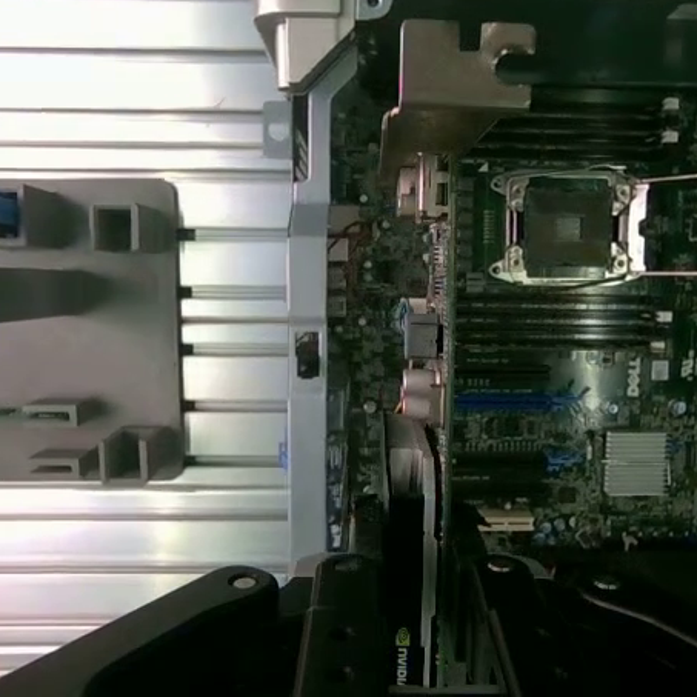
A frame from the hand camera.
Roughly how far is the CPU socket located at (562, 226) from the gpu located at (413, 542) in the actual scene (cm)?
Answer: 31.1 centimeters.
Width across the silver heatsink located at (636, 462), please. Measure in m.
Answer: 0.043 meters.
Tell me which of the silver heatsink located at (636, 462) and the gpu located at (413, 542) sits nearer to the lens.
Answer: The gpu.
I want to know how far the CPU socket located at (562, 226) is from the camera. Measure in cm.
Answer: 39.9 centimeters.
